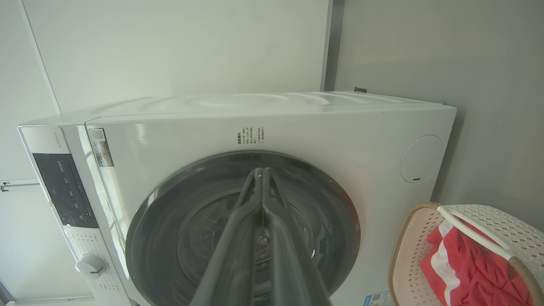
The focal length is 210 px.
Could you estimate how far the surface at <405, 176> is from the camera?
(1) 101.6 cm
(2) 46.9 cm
2

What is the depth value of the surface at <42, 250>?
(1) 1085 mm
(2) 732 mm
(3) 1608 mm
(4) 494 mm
1

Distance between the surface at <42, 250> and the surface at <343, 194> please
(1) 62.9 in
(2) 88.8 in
1

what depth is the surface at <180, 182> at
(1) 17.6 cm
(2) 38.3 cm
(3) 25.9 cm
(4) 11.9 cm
2

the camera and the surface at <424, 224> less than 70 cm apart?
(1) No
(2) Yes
2

